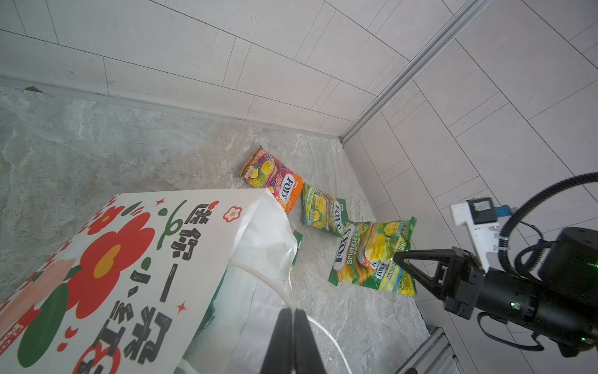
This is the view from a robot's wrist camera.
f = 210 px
How far is the point at (416, 13) to the point at (431, 358), in cm? Roughly is fine.
roughly 90cm
distance camera the point at (416, 13)
[cm] Roughly is fine.
The depth is 56cm.
How much is the distance from the point at (448, 161) to the point at (46, 345), in cm? Roughly is fine.
Estimated: 87cm.
Find the depth of the point at (448, 161). [cm] Roughly is fine.
Around 66cm.
Work out how far the point at (46, 345) is from the camera's viewpoint. [cm] Roughly is fine.
14cm from the camera.
What's the depth of the point at (474, 138) in this frame, in cm? Roughly is fine.
About 60cm.
Please report the distance between the lens and the point at (324, 230). [cm] Roughly is fine.
Roughly 60cm.
